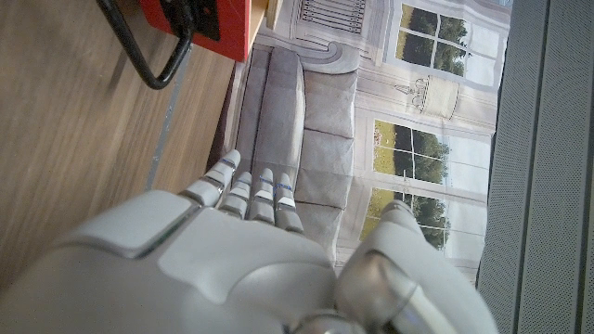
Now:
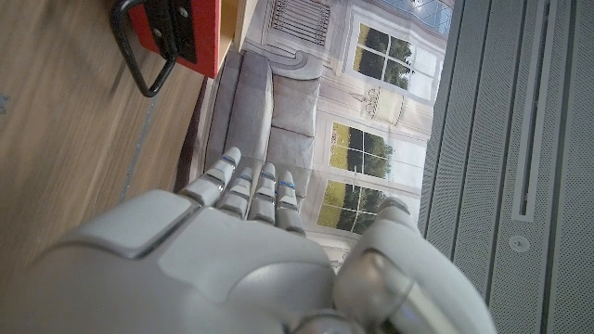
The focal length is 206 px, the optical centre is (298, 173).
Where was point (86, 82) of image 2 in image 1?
[65, 68]
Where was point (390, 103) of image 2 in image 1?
[442, 93]
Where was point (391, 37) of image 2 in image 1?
[440, 16]
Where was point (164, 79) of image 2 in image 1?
[178, 63]
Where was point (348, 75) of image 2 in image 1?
[390, 65]
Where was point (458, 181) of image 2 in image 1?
[521, 182]
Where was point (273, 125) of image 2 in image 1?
[306, 128]
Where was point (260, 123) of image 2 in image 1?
[291, 127]
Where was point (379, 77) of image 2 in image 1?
[427, 64]
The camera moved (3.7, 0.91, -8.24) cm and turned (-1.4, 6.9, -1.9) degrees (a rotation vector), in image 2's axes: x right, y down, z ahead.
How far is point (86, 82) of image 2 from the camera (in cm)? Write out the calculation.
In image 1: (65, 68)
Lens distortion: small, but non-square pixels can throw off triangulation
Estimated depth ~ 19.5 cm
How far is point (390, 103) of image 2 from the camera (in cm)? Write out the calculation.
In image 1: (442, 93)
Lens distortion: small
Without the rotation = (442, 93) rotated by (1.4, -6.9, 1.9) degrees = (411, 97)
Disparity in x = 411 - 390 = 21 px
Pixels from centre = 411 - 298 = 113 px
Depth = (focal length * move right - pixels from centre * move ahead) / disparity = (206 * 3.7 - 113 * (-8.24)) / 21 = (762.2 - (-931.12)) / 21 = 1693.32 / 21 = 80.6 cm
